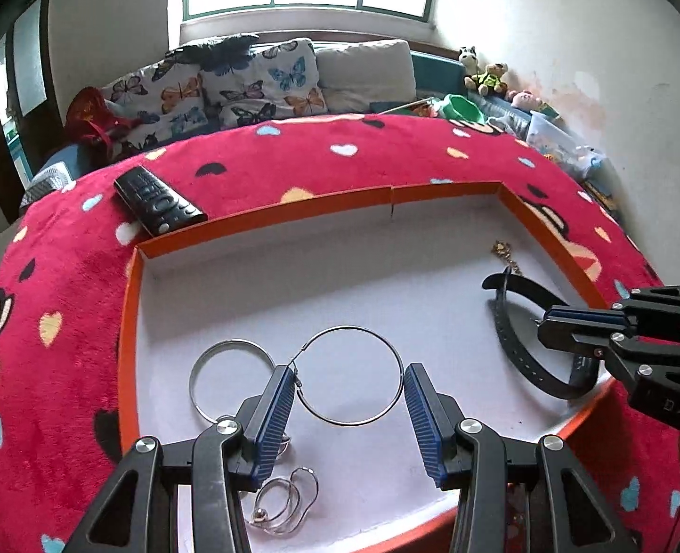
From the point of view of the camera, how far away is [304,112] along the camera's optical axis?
1.253 meters

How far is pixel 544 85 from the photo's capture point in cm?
116.5

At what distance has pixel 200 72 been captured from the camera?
1.062m

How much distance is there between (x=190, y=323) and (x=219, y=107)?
4.793 feet

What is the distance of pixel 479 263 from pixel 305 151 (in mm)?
211

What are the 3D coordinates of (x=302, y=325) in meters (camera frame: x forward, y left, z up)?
(0.158, 0.021, -0.027)

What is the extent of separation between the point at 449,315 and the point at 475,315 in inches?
0.74

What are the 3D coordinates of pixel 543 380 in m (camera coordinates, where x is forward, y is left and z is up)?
(0.124, -0.113, -0.056)

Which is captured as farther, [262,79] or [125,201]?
[262,79]

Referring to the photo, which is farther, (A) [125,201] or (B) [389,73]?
(B) [389,73]

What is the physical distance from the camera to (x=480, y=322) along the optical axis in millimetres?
163

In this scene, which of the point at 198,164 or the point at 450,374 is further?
the point at 198,164

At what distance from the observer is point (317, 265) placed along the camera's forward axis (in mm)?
185

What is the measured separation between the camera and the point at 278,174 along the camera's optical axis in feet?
0.849

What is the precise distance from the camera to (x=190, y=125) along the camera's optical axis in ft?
3.806

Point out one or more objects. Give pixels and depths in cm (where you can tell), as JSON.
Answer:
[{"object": "large silver hoop", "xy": [379, 343]}, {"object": "silver bangle", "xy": [206, 356]}, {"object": "orange tray", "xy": [303, 209], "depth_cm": 18.8}, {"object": "black remote", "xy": [157, 201], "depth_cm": 20.4}]

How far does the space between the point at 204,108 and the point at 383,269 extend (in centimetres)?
151.5

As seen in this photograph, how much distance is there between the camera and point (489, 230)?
0.221 metres
